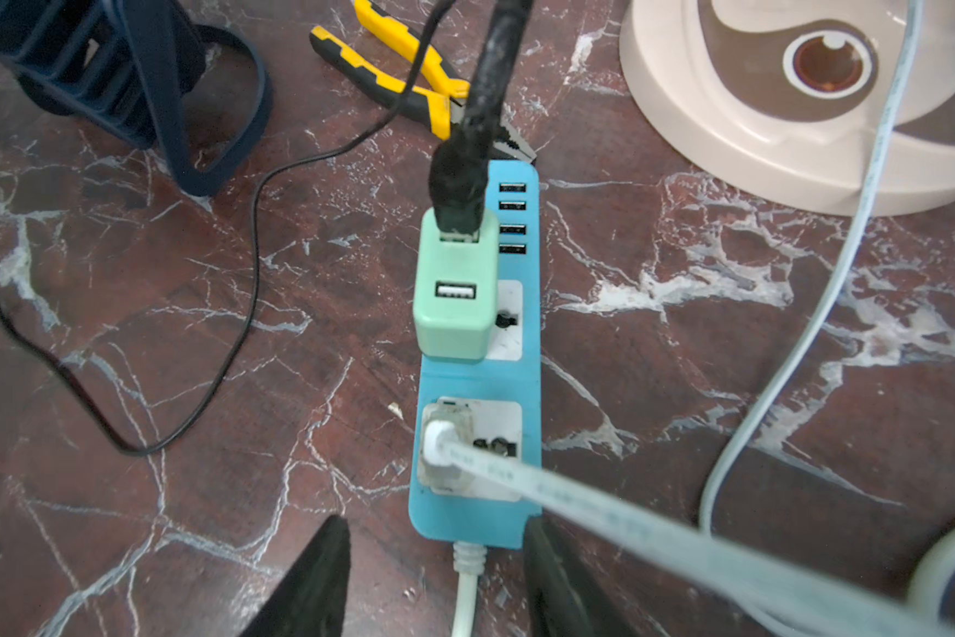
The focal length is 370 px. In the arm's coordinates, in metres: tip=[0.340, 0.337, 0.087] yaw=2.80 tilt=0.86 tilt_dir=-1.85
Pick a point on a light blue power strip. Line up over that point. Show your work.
Light blue power strip: pixel (445, 516)
Spot straight below the gripper: (444, 520)
Gap right in the picture ≈ 0.001 m
Gap up in the picture ≈ 0.001 m
Picture right, in the arm's axes = (cos(yaw), sin(yaw)) = (cos(2.80), sin(2.80)) = (-0.942, 0.335)
Picture up, in the arm's axes = (-sin(yaw), cos(yaw)) = (-0.335, -0.942)
Move = gap right · picture right + gap up · picture up = 0.001 · (-0.942, 0.335) + 0.001 · (-0.335, -0.942) = (-0.001, -0.001) m
Goal = tip + move = (0.340, 0.337) + (-0.001, -0.001) = (0.339, 0.336) m
Distance to move = √((-0.001)² + (-0.001)²) = 0.001 m
Lined up already (within 0.02 m)? 0.001 < 0.02, so yes
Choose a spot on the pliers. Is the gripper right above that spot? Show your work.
Pliers: pixel (434, 108)
Spot straight below the gripper: (444, 520)
Gap right in the picture ≈ -0.007 m
Gap up in the picture ≈ 0.200 m
Picture right, in the arm's axes = (cos(yaw), sin(yaw)) = (cos(2.80), sin(2.80)) = (-0.942, 0.335)
Picture up, in the arm's axes = (-sin(yaw), cos(yaw)) = (-0.335, -0.942)
Move = gap right · picture right + gap up · picture up = -0.007 · (-0.942, 0.335) + 0.200 · (-0.335, -0.942) = (-0.060, -0.191) m
Goal = tip + move = (0.340, 0.337) + (-0.060, -0.191) = (0.280, 0.146) m
Distance to move = √((-0.060)² + (-0.191)²) = 0.200 m
Lined up (within 0.02 m)? 0.200 ≥ 0.02, so no
